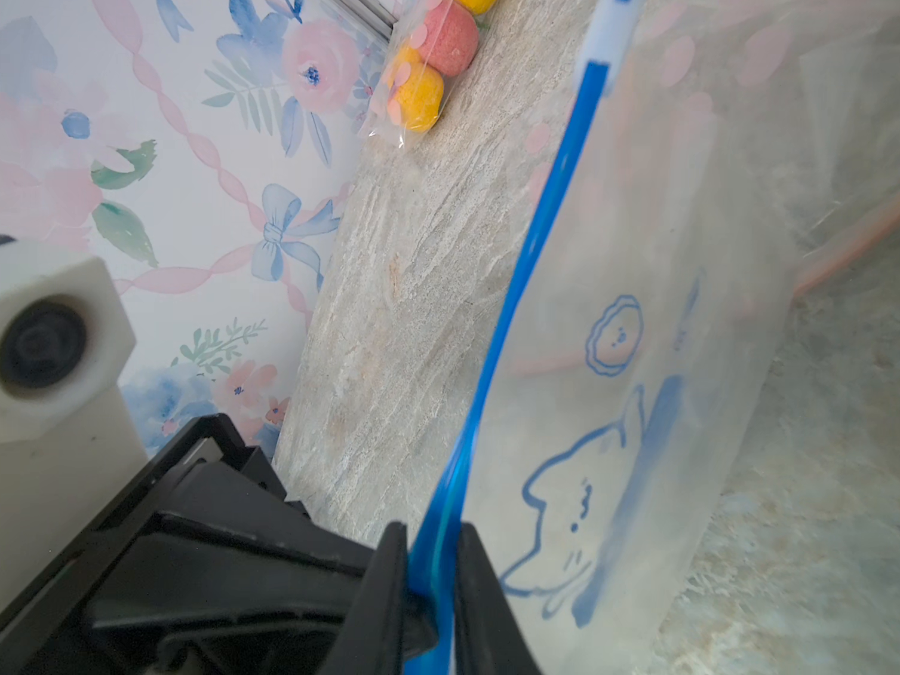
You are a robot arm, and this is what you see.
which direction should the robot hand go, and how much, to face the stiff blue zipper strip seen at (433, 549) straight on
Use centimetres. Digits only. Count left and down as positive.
[0.1, 0.2]
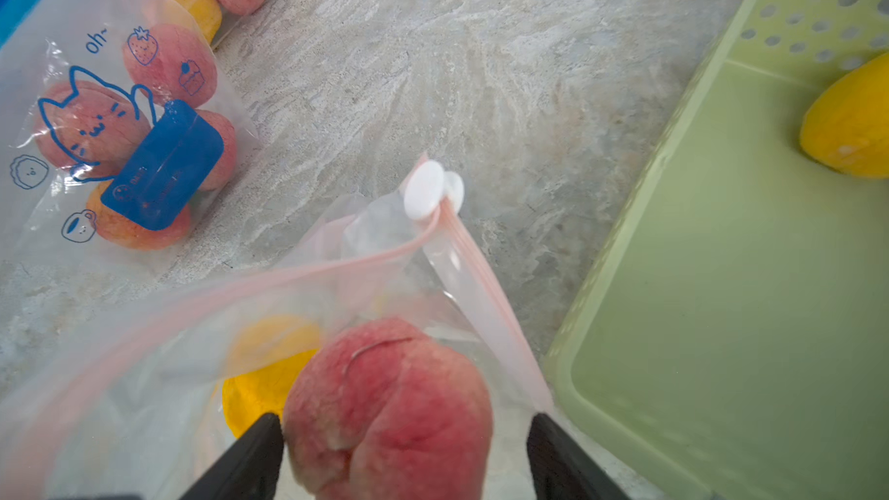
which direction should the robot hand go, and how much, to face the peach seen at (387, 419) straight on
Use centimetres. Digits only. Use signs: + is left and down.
[0.6, -1.3]
